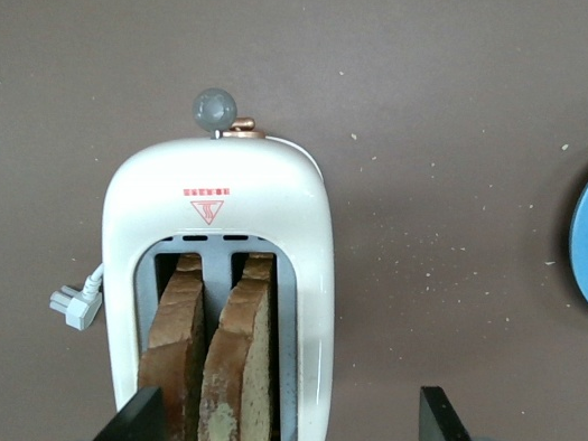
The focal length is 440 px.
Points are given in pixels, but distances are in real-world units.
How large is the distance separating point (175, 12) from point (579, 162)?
383 millimetres

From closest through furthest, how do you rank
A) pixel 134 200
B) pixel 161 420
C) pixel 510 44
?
pixel 161 420 < pixel 134 200 < pixel 510 44

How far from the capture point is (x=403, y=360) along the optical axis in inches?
16.58

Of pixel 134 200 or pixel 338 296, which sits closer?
pixel 134 200

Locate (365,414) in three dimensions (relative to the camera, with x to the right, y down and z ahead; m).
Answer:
(0.073, 0.198, 0.431)

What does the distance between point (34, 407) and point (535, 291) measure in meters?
0.502

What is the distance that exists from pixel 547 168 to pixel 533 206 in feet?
0.121

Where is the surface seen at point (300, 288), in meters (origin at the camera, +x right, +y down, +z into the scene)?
(0.004, 0.038, 0.240)

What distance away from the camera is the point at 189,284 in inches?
9.37

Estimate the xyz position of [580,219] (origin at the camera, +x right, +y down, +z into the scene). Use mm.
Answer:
(266, -1, 384)

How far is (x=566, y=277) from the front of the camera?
40.5 cm

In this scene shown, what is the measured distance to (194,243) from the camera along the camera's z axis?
24.0 centimetres

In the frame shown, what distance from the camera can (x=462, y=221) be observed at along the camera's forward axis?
397mm

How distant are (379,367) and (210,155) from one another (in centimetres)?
29.3

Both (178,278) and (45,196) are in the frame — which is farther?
(45,196)

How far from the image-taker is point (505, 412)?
1.411 ft

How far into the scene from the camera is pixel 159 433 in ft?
0.486

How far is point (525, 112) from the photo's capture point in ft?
1.249

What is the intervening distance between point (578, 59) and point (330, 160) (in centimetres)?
23.9

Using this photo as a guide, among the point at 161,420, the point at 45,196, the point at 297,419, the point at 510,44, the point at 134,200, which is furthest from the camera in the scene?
the point at 45,196

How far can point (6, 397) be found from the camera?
1.403 ft

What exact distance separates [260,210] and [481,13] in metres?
0.284

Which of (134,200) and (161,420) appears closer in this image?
(161,420)
